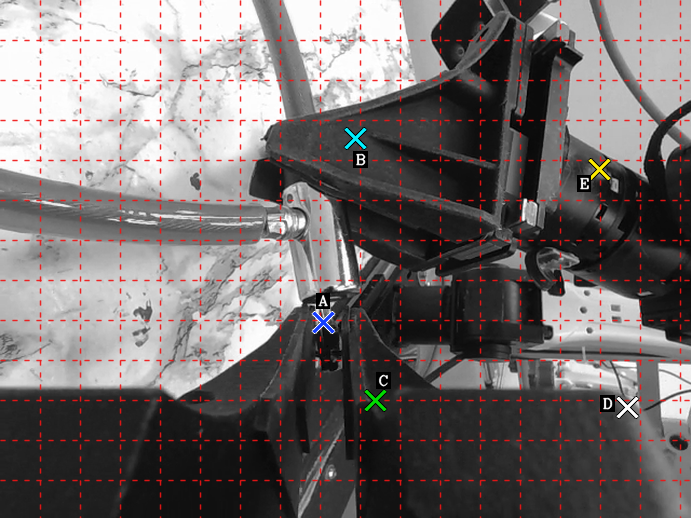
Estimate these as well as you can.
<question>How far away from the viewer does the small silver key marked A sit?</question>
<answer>14.1 cm</answer>
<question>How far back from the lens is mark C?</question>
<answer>7.1 cm</answer>
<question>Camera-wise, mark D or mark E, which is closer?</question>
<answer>Mark D</answer>
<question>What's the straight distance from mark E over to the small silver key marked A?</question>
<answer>13.7 cm</answer>
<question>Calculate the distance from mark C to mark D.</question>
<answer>4.2 cm</answer>
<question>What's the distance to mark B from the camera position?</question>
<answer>14.5 cm</answer>
